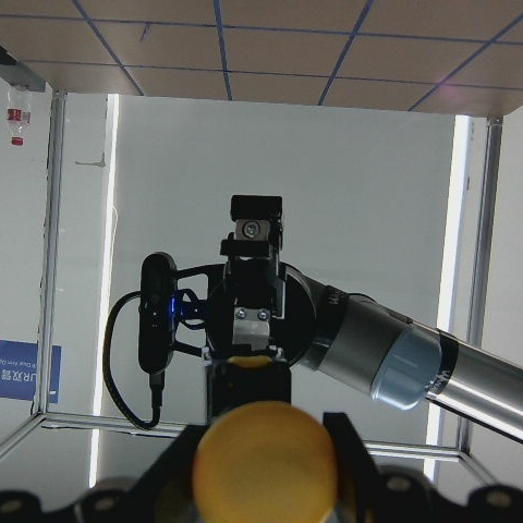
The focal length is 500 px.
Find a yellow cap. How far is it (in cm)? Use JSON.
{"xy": [264, 463], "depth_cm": 12.5}
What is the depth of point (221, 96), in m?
1.325
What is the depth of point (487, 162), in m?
1.342
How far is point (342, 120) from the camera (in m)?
2.266
